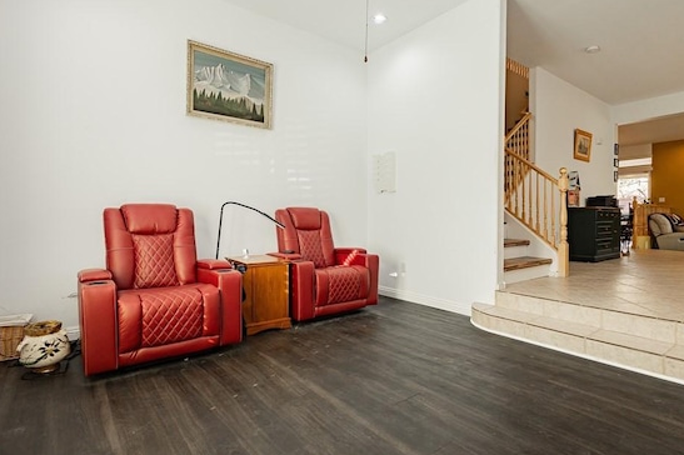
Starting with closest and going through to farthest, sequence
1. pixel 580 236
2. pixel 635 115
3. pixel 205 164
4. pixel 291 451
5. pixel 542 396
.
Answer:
pixel 291 451
pixel 542 396
pixel 205 164
pixel 580 236
pixel 635 115

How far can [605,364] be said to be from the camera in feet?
8.42

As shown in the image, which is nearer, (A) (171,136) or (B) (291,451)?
(B) (291,451)

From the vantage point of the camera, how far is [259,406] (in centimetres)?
206

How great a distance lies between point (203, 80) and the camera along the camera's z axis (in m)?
3.82

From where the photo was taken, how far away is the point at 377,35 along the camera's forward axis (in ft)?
15.4

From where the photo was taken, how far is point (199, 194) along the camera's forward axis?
384cm

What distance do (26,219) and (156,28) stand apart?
6.75 feet

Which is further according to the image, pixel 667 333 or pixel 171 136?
pixel 171 136

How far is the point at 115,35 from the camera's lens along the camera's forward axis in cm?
338

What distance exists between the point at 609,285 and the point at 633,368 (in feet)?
5.43

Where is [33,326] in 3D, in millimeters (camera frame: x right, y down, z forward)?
(-2159, 695, 2684)

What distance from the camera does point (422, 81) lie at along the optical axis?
174 inches

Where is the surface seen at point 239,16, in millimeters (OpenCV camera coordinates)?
(-1123, -2329, 4088)

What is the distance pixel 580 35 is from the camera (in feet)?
14.6

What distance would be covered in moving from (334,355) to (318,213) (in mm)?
1985

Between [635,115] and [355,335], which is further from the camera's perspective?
[635,115]

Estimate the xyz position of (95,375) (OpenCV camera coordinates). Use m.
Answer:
(-1.62, 0.98, 2.51)

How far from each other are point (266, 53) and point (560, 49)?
391cm

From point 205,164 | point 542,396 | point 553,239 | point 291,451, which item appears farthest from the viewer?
point 553,239

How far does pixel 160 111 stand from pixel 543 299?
402 centimetres

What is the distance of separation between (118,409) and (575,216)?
247 inches

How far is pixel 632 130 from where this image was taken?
27.7 feet
